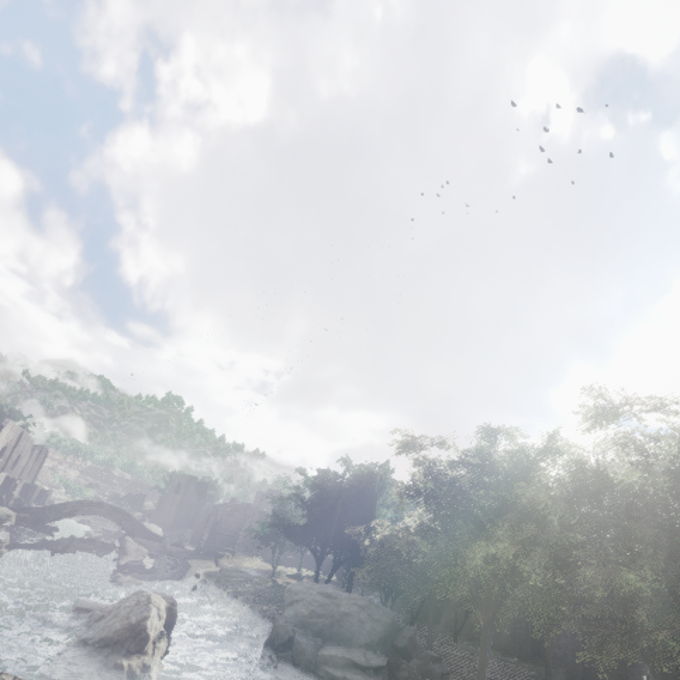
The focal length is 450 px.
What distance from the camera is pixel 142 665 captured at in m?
16.6

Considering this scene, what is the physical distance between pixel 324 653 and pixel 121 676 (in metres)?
8.87

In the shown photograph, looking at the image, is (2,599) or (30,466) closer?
(2,599)

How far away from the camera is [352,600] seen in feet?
80.4

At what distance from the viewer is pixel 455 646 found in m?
29.8

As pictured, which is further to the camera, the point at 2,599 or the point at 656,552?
the point at 2,599

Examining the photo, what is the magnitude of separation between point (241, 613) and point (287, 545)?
15.3 m

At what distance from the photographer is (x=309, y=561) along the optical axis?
68778 millimetres

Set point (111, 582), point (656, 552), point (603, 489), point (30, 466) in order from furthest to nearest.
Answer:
point (30, 466), point (111, 582), point (603, 489), point (656, 552)

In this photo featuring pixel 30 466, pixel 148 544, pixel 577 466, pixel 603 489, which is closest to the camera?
pixel 603 489

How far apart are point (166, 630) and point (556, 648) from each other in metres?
30.1

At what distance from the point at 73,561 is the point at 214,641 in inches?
992

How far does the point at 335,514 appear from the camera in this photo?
34.6 metres

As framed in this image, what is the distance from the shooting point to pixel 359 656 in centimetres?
2058

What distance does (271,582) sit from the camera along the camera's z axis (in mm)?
40589

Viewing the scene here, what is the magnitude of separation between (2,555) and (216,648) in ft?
83.7

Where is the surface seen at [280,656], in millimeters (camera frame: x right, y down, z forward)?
(-2870, 15978, 21254)

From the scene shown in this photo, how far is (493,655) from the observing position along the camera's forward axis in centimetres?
2917

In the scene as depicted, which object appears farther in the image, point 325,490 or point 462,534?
point 325,490

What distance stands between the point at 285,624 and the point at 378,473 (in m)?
17.7

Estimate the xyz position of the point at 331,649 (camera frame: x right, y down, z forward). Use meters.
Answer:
(-0.36, 15.62, 21.04)

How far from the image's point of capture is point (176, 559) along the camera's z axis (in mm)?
52875

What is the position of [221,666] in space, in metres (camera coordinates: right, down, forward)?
(-5.88, 16.69, 21.77)
